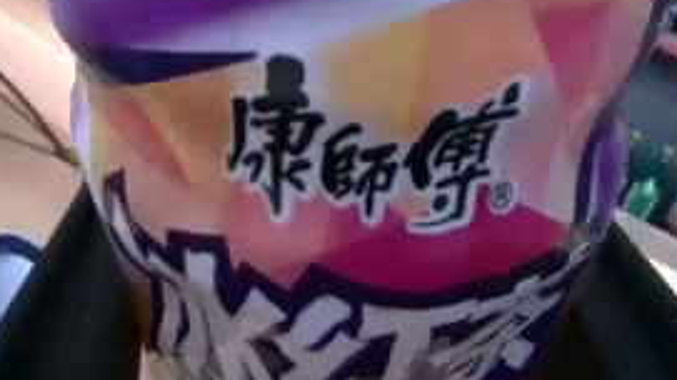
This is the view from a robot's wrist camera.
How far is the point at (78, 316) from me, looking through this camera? 9.0 centimeters.
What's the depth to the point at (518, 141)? 7.2 centimeters.
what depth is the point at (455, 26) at 6.5 centimeters.
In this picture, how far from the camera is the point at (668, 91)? 196.0 centimeters.
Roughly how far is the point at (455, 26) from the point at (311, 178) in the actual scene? 1.8 centimeters.
